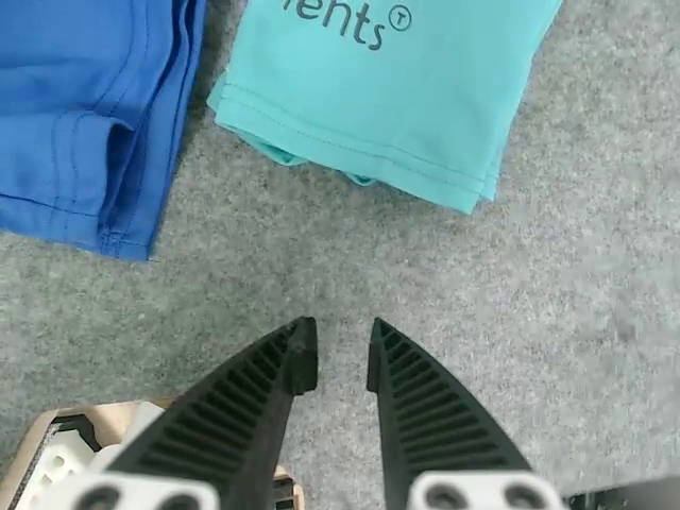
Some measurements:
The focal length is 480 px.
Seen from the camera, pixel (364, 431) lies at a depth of 267 mm.
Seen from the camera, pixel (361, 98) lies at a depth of 221 mm.
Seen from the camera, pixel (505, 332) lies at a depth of 280 mm.
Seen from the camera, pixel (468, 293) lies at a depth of 271 mm.
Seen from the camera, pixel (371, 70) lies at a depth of 222 mm.
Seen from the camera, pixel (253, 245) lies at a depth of 241 mm.
